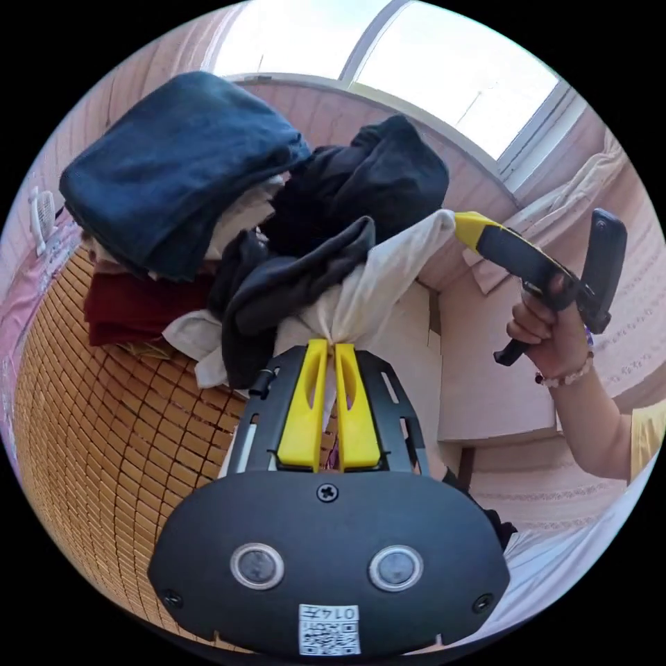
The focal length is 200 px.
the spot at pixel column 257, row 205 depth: 17 cm
